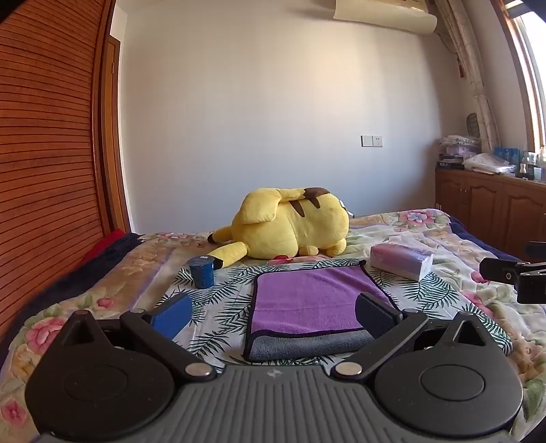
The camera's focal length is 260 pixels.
Q: Compared with the spot now at the image centre, does the tissue pack slip out of the picture earlier or later when the camera turns right?
A: later
Q: After turning the image 90 degrees counterclockwise, is the tissue pack above or below the blue cup?
A: above
Q: Answer true or false: the blue cup is to the right of the yellow plush toy.
A: false
